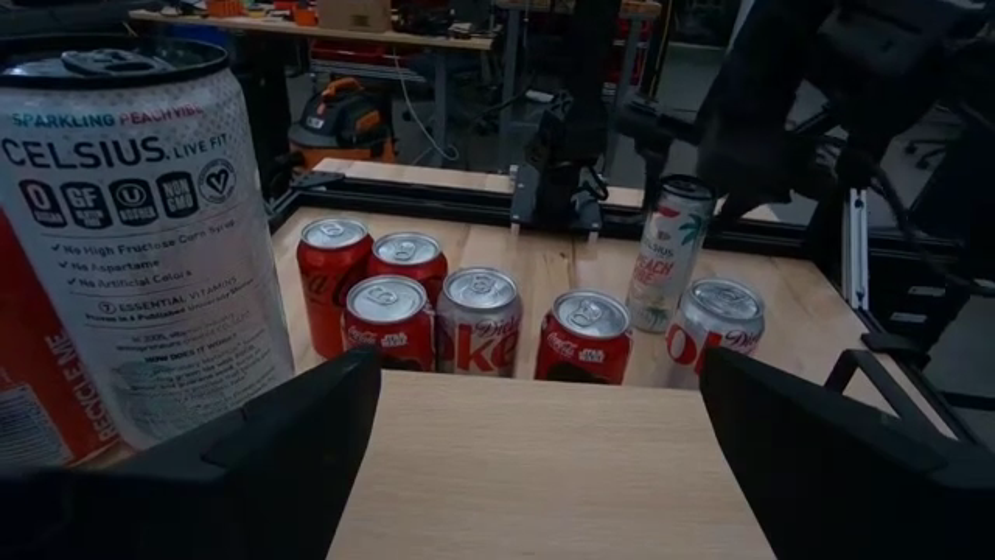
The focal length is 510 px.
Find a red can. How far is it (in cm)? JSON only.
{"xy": [389, 310], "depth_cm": 33.7}
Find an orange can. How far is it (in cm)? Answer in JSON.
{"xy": [56, 427], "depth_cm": 18.1}
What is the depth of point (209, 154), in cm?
11.9
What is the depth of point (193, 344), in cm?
13.8
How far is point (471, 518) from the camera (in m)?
0.198
